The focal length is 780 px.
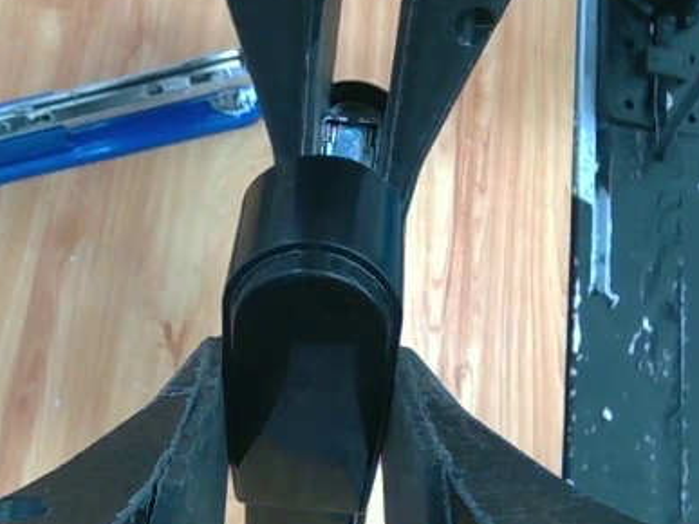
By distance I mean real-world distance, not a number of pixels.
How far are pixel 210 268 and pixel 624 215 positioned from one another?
9.19 inches

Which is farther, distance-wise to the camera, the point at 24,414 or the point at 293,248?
the point at 24,414

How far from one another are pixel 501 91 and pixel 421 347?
15.9 centimetres

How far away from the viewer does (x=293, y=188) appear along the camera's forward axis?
12.1 centimetres

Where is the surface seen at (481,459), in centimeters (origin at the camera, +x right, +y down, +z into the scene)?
(1.5, 2.3, 9.2)

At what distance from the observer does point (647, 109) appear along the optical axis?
0.463 m

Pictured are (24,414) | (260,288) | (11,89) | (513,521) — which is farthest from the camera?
(11,89)

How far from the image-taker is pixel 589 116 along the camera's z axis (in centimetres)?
46.0

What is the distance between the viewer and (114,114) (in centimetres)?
37.1

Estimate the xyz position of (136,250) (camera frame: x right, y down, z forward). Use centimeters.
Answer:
(-10.5, -0.6, 37.9)

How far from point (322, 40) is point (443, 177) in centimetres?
26.7

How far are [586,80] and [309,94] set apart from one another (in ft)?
1.105

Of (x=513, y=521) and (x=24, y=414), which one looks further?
(x=24, y=414)

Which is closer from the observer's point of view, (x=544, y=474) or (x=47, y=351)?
(x=544, y=474)

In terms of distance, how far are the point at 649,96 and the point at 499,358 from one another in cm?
18.6

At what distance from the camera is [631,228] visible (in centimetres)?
44.5

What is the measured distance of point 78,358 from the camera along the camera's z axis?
14.16 inches

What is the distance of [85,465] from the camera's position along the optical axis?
0.284 ft

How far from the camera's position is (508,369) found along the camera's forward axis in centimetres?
40.9

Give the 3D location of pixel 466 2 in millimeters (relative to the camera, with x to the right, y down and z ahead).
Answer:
(22, -49, 149)

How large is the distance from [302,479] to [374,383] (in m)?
0.027

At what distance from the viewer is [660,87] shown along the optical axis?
46.6 cm

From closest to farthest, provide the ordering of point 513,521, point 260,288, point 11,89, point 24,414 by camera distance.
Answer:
1. point 513,521
2. point 260,288
3. point 24,414
4. point 11,89
